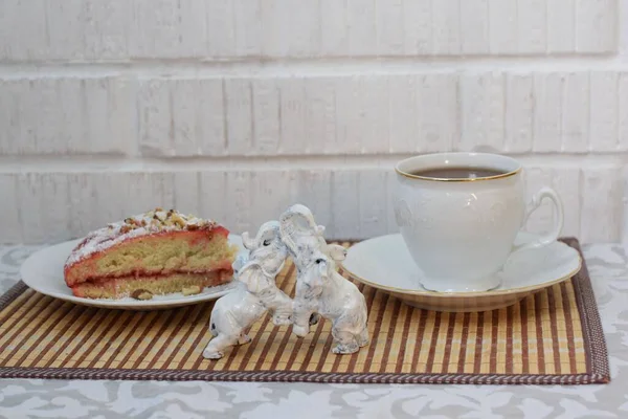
Question: Verify: width of the white teacup at <464, 218> > 20 centimetres?
A: No B: Yes
Answer: A

Question: Sanity check: how long is the slice of cake at <150, 257> really?
A: 11.5 centimetres B: 6.4 centimetres
Answer: A

Question: What's your best estimate of how long the gold rim on saucer at <464, 294> is?
A: 5.1 centimetres B: 14.9 centimetres C: 8.7 centimetres
Answer: B

Question: What is the maximum extent of the white saucer at <406, 287>?
A: 15.4 centimetres B: 22.7 centimetres
Answer: A

